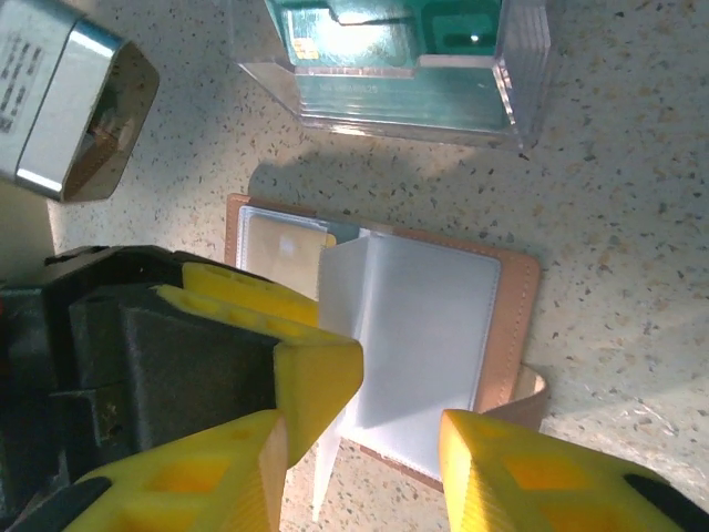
the spot at (32, 38) camera distance:
9.4 cm
camera-to-spot at (441, 339) distance:
16.5 cm
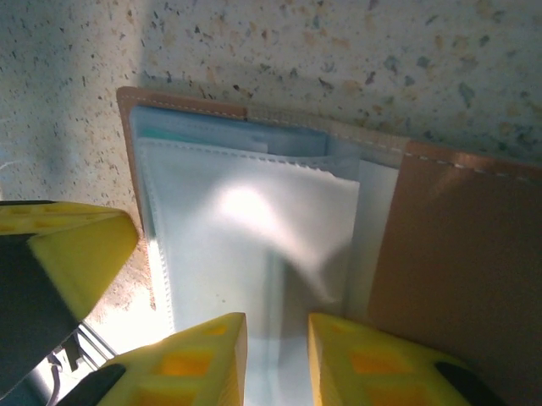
the spot at (462, 169) camera distance:
5.9 cm
camera-to-spot at (338, 178) distance:
7.3 cm
